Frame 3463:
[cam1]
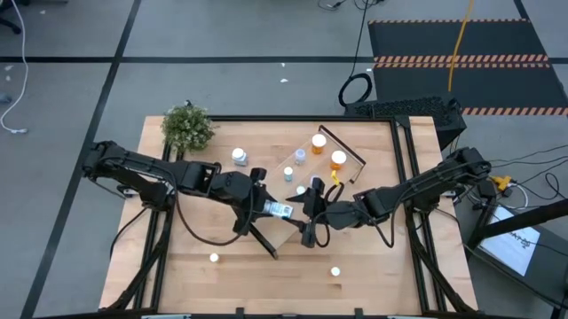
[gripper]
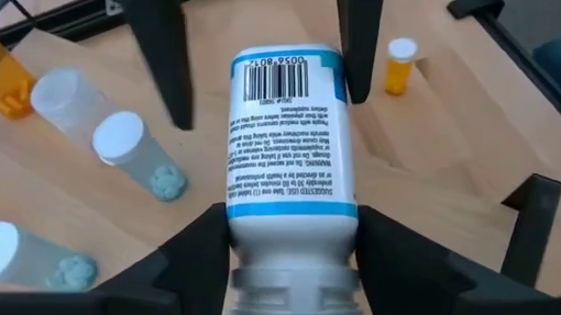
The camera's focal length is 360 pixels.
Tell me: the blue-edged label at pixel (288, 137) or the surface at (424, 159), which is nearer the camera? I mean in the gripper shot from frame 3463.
The blue-edged label at pixel (288, 137).
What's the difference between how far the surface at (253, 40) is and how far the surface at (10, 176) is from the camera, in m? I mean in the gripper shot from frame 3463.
0.237 metres.
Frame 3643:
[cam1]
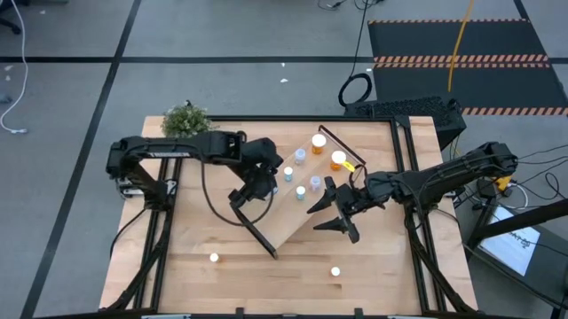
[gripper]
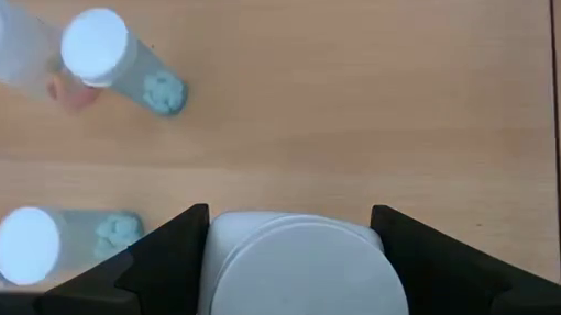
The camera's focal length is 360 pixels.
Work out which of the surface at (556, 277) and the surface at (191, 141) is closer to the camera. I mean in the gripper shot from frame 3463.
The surface at (191, 141).
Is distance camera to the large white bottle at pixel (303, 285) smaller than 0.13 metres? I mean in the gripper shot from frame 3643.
Yep.
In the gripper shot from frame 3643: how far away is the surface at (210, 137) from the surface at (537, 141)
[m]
0.149 metres.
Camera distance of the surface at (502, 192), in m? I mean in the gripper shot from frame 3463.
0.337 metres.
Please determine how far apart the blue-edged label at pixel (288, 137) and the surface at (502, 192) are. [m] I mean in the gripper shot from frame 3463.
0.313 metres.
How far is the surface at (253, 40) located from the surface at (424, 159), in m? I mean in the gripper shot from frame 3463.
0.267 metres.
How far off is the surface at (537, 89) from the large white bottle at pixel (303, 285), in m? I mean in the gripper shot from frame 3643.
0.155 metres.
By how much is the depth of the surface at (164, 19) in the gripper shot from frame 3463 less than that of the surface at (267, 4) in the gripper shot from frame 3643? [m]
0.080 metres.
